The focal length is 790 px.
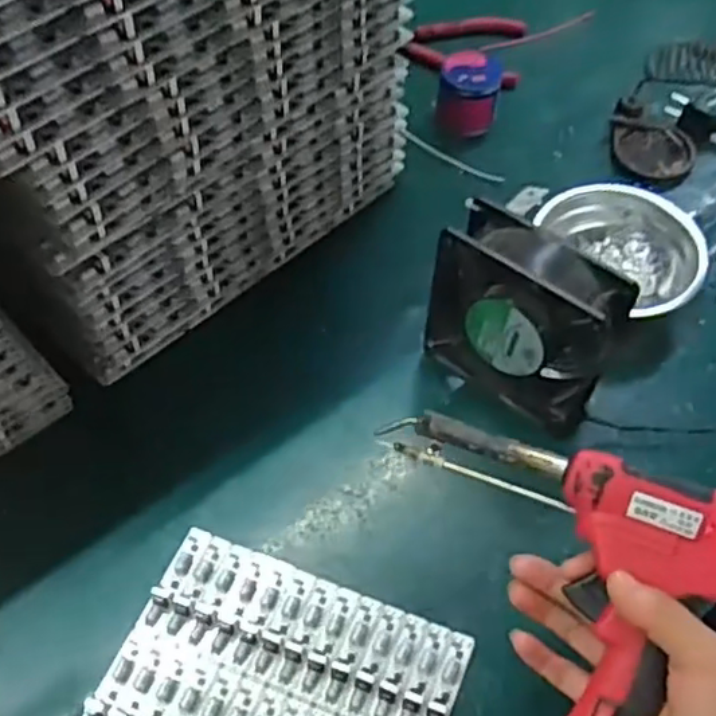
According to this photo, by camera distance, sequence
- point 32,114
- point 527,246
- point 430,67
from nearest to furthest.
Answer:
1. point 32,114
2. point 527,246
3. point 430,67

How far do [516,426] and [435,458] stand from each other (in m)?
0.153

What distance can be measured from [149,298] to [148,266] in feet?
0.097

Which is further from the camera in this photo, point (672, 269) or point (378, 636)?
point (672, 269)

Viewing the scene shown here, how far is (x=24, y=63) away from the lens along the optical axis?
40.1 centimetres

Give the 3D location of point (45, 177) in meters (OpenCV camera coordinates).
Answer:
(-0.165, -0.091, 0.438)

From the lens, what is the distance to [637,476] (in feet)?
1.243

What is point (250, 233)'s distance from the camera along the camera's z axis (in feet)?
1.971

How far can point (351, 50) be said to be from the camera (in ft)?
1.878

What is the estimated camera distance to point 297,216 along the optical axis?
629 mm

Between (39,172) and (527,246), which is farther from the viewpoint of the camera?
(527,246)

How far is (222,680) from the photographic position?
0.440 metres

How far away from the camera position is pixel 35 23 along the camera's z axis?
0.398m

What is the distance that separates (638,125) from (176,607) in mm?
561

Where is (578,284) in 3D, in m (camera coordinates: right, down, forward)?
(0.133, -0.041, 0.496)

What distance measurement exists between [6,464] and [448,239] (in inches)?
13.10

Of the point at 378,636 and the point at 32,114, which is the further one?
the point at 378,636

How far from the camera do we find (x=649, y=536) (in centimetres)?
37.2

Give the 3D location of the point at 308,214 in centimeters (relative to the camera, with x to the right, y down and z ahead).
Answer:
(-3.9, -10.5, 63.8)

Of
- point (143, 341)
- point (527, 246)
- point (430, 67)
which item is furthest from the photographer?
point (430, 67)

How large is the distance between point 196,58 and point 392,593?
0.329 metres

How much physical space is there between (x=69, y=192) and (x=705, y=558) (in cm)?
37.9

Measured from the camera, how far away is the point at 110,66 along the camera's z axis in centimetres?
43.4
